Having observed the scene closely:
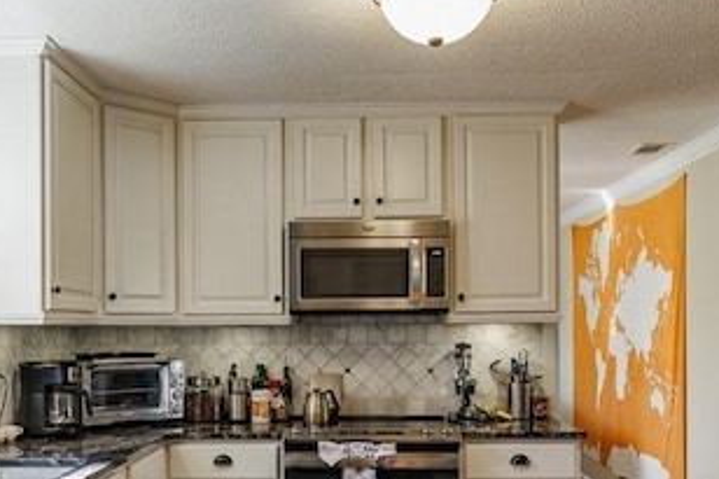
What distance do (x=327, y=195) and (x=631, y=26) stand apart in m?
1.46

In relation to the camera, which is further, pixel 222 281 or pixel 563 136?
pixel 563 136

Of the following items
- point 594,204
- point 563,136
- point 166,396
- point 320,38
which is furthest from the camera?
point 594,204

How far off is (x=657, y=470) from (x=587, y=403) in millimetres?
1382

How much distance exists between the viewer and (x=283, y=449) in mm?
3143

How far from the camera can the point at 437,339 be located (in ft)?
12.6

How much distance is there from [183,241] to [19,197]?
2.89 ft

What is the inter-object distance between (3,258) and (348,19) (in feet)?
5.03

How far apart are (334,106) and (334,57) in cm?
61

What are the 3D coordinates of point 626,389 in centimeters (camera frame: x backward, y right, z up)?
(-527, 185, -105)

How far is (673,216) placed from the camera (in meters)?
4.65

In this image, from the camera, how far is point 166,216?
3555mm

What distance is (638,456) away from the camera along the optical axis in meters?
5.07

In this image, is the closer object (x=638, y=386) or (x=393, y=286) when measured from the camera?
(x=393, y=286)

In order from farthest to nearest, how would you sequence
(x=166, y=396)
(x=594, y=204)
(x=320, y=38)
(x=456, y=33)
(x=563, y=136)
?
(x=594, y=204) > (x=563, y=136) > (x=166, y=396) > (x=320, y=38) > (x=456, y=33)

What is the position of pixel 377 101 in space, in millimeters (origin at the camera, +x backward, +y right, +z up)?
(-3612, 75, 627)

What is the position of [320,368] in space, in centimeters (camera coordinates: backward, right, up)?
(-380, -20, -66)

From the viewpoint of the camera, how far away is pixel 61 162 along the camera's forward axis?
2980 mm

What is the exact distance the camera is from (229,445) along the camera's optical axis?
3156mm

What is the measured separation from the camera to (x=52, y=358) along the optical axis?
3407 mm

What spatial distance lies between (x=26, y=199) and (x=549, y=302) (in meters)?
2.29

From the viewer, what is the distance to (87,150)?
326 cm

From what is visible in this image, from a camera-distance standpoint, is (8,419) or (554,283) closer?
(8,419)
